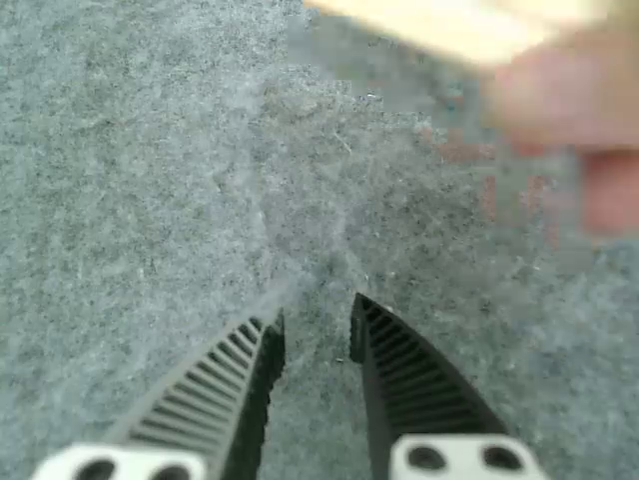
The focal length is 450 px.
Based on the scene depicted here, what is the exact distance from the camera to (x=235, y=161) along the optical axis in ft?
0.566

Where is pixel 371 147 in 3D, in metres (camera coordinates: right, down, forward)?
(0.020, -0.037, 0.174)

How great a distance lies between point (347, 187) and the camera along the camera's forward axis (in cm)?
16.9

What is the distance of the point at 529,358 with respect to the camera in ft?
0.492

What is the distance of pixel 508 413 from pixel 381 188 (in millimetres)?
87

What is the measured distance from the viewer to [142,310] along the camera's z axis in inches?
6.18

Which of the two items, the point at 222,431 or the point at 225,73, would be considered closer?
the point at 222,431

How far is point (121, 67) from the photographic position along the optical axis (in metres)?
0.186

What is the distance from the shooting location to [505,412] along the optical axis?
14.6 cm

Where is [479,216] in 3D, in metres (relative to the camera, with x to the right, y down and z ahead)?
(0.059, -0.009, 0.165)

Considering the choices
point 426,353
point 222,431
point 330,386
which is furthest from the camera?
point 330,386

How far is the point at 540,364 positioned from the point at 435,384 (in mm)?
74

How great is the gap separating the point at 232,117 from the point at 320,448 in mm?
125

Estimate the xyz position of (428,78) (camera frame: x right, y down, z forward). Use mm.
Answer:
(44, -66, 182)

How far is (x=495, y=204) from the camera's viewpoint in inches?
6.54

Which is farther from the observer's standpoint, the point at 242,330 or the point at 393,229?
the point at 393,229

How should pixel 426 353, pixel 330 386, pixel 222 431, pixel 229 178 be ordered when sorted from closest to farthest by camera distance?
pixel 222 431 → pixel 426 353 → pixel 330 386 → pixel 229 178

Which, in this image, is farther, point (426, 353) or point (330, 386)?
point (330, 386)

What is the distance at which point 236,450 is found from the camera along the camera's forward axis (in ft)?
0.267

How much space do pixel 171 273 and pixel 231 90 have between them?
7.7 centimetres

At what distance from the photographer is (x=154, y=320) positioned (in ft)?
0.511

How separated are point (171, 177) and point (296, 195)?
0.158 ft

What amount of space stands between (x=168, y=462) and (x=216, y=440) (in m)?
0.013
